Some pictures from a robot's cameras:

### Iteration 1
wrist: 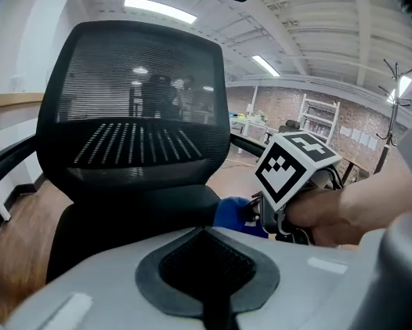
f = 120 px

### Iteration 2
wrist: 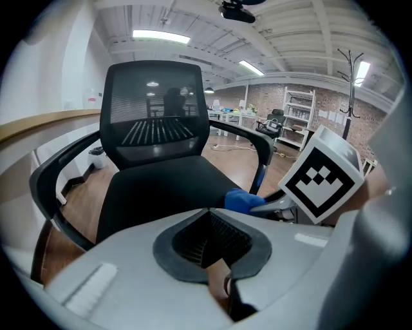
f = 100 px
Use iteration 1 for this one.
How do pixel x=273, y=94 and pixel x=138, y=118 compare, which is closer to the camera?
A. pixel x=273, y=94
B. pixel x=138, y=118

B

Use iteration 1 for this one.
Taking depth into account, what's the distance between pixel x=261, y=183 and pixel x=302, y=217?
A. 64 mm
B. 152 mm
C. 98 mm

A

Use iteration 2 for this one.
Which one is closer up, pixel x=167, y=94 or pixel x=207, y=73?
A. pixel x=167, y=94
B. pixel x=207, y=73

A

